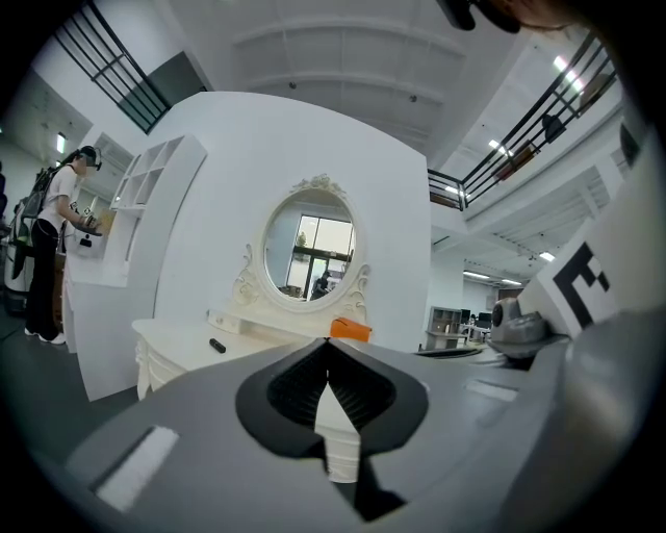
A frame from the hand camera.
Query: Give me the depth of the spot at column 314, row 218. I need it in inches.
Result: 31.9 inches
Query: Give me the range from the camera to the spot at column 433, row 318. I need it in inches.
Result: 131.4 inches
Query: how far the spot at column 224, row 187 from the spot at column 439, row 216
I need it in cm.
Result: 314.9 centimeters
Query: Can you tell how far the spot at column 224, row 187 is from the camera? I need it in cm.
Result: 87.8 centimeters
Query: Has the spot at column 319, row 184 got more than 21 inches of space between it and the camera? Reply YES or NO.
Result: YES
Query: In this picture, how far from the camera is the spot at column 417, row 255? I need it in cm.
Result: 75.3 centimeters
